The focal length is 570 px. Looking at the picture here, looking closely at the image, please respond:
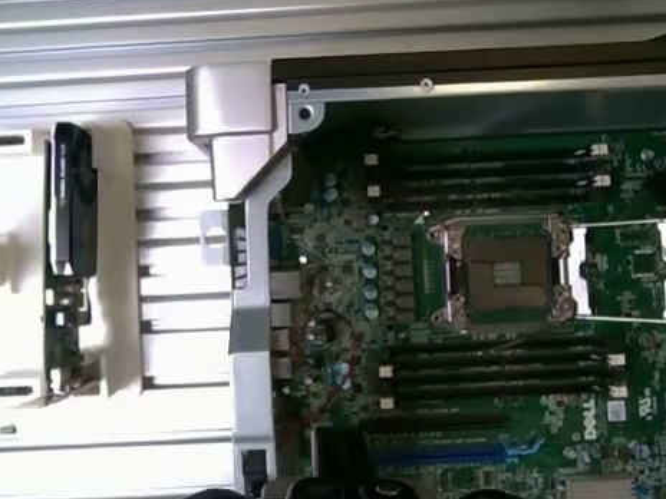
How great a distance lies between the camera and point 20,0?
385mm

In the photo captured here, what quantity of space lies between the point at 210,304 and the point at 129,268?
62 mm

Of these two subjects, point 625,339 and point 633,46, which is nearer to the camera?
point 633,46

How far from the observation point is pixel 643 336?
393 millimetres

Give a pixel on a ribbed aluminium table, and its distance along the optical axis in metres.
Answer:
(25, 10), 0.386 metres

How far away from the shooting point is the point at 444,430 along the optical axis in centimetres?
38.6

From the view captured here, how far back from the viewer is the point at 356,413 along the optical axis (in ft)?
1.254

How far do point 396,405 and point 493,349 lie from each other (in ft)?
0.245

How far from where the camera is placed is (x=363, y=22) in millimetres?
396

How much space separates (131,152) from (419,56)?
238mm

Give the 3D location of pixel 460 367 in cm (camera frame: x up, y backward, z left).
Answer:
(-7.9, -38.5, -8.4)

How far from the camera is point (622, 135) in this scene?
392mm

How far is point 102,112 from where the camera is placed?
389 mm

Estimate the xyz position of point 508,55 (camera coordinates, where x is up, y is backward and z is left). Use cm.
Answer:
(8.0, -23.3, -7.2)

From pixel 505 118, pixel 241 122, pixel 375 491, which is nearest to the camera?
pixel 375 491

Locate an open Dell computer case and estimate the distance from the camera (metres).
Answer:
[249,240], 0.241 metres

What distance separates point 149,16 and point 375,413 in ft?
1.045

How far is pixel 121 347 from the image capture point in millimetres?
386

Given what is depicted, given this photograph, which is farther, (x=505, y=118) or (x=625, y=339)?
(x=625, y=339)
